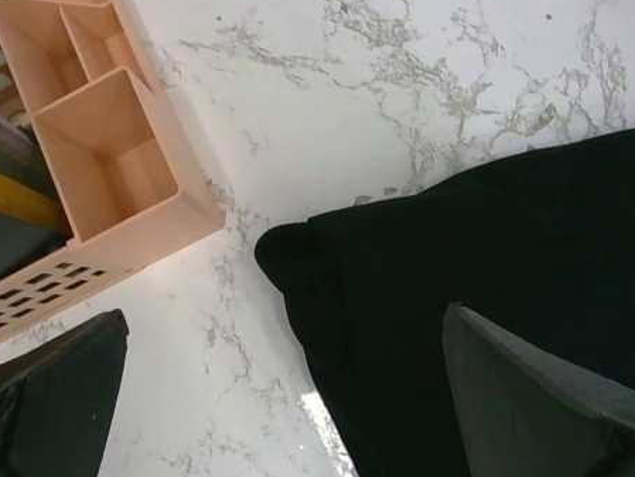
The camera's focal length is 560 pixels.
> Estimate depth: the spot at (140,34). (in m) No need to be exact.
Its depth is about 0.41 metres.
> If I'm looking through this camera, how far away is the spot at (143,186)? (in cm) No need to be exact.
I'd estimate 38 centimetres.
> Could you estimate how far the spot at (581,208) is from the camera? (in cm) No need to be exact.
Estimated at 32 centimetres.
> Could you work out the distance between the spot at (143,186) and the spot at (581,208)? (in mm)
Somewhere around 278 millimetres.
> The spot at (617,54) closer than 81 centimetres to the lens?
Yep
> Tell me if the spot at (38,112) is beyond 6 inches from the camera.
Yep
